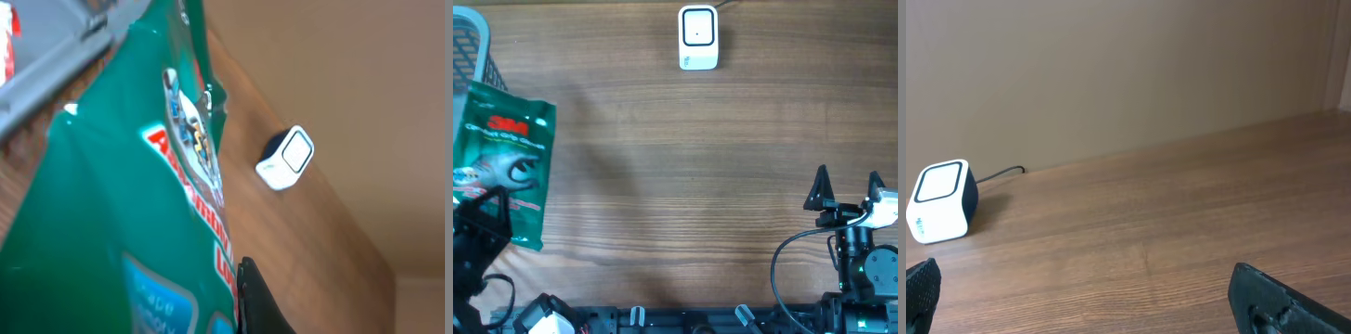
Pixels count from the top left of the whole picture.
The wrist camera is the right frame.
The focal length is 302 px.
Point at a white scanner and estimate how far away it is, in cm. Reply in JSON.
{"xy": [939, 200], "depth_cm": 45.6}
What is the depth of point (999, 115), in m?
0.582
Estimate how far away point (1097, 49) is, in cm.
53.7
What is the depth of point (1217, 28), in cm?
53.3
